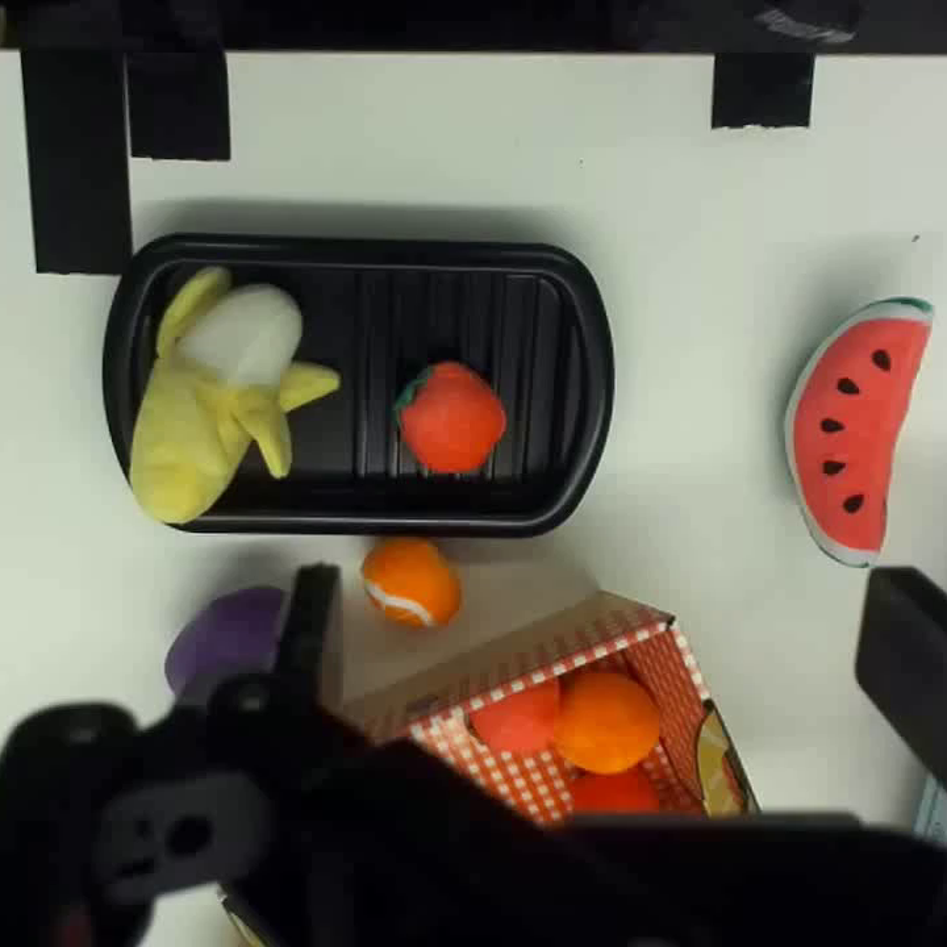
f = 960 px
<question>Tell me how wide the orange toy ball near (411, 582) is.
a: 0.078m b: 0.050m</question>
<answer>b</answer>
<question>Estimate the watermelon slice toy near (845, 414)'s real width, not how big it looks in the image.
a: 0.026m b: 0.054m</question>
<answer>b</answer>
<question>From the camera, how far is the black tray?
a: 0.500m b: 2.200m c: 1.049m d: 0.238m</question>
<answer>a</answer>
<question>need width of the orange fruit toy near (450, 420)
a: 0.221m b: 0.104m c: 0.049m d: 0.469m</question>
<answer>c</answer>
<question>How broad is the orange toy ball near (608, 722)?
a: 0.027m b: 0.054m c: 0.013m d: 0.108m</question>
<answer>b</answer>
